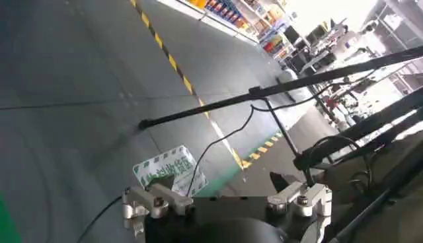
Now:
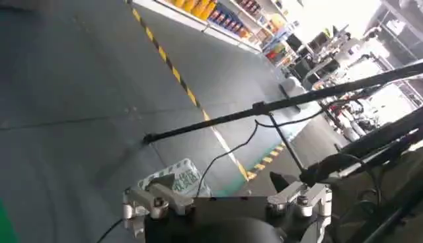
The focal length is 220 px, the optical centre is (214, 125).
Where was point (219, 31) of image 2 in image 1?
[216, 20]
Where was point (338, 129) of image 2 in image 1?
[333, 122]
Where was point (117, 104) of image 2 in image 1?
[112, 89]
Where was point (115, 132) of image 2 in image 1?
[110, 117]
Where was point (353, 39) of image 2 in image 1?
[350, 32]
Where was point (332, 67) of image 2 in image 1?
[328, 60]
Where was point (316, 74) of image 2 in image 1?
[313, 67]
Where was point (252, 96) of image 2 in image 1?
[248, 87]
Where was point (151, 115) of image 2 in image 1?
[146, 102]
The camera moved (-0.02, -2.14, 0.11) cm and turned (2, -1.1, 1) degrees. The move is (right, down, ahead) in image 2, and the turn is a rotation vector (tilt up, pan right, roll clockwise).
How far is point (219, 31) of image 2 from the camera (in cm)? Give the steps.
In image 1: (216, 20)
Lens distortion: small
Without the rotation = (216, 20) rotated by (-2, 1.1, -1) degrees = (218, 29)
Parallax in y = 29 - 31 = -2 px, too small to triangulate
Estimated depth ~ 271.7 cm
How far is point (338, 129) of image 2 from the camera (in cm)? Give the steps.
In image 1: (333, 122)
Lens distortion: small
Without the rotation = (333, 122) rotated by (-2, 1.1, -1) degrees = (339, 128)
Parallax in x = 339 - 338 = 1 px, too small to triangulate
Estimated depth ~ 540.9 cm
